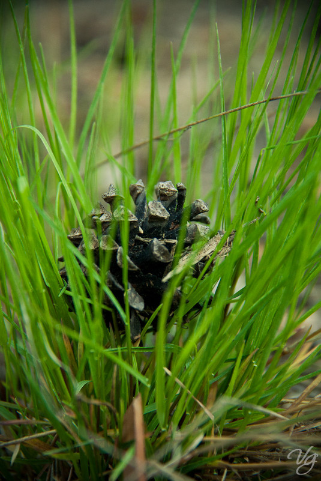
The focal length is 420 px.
the dark pine cone located at (145, 245) breadth: 4.2cm
